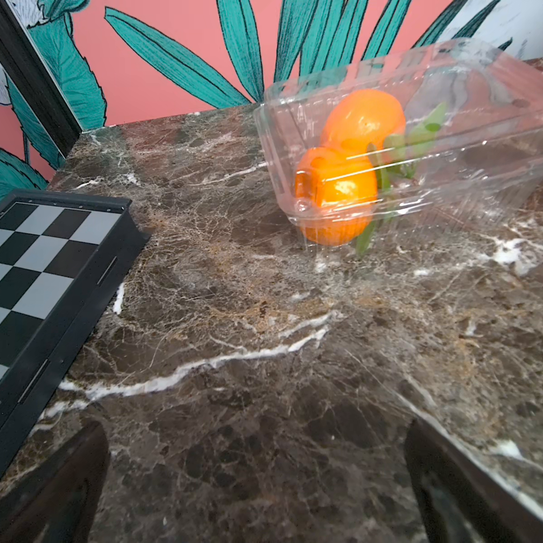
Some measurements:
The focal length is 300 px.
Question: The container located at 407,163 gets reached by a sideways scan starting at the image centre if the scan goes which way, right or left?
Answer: Right

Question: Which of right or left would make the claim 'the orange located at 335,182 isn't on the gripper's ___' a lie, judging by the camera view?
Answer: Right

